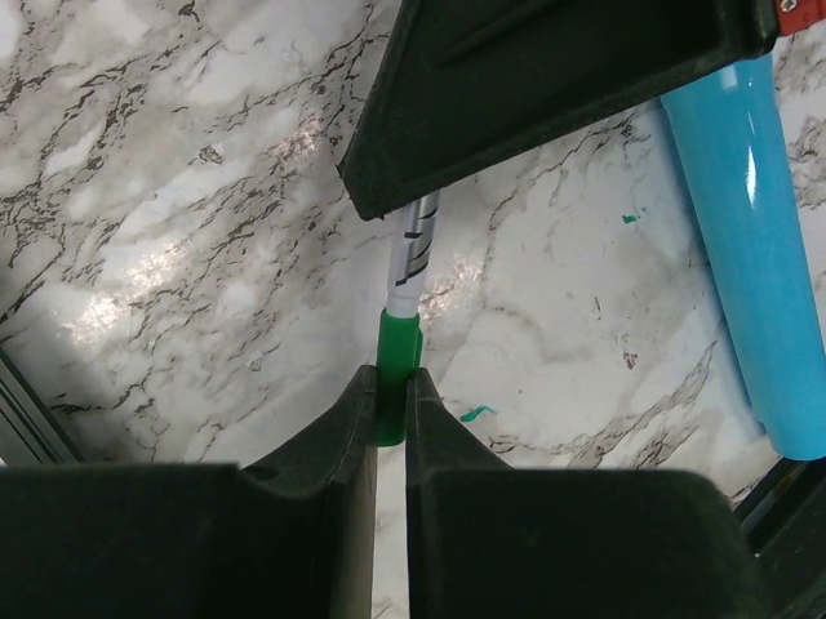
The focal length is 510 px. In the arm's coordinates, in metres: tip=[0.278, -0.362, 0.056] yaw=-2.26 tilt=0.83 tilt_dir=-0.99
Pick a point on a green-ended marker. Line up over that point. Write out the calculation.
Green-ended marker: at (400, 334)
Going straight down, the gripper lands at: (394, 379)
Gap right in the picture ~ -0.002 m
Gap up in the picture ~ 0.015 m
Picture right, in the arm's axes = (cos(yaw), sin(yaw)) = (cos(-2.26), sin(-2.26)) = (-0.636, -0.772)
Picture up, in the arm's axes = (-sin(yaw), cos(yaw)) = (0.772, -0.636)
Move = gap right * picture right + gap up * picture up = -0.002 * (-0.636, -0.772) + 0.015 * (0.772, -0.636) = (0.013, -0.008) m
New position = tip + move = (0.278, -0.362) + (0.013, -0.008) = (0.291, -0.370) m
Length of the move = sqrt(0.013**2 + (-0.008)**2) = 0.015 m
Already lined up (within 0.02 m)? 0.015 < 0.02, so yes
